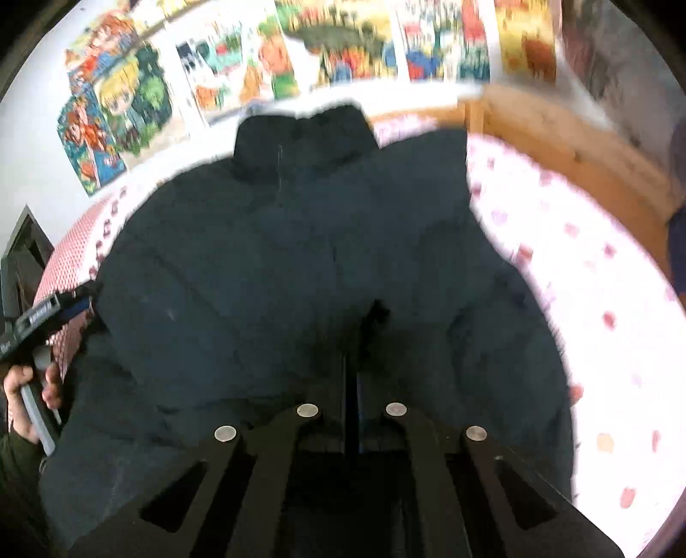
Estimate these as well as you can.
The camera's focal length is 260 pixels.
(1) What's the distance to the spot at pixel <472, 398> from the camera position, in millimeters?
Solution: 127 mm
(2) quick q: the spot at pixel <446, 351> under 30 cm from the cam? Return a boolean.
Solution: true
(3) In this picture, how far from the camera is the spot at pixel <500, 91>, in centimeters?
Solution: 42.0 cm
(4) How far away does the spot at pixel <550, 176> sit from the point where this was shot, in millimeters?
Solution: 224 mm
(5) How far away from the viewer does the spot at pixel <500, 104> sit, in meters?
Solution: 0.438 m
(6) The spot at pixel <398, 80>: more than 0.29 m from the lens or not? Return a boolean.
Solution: true
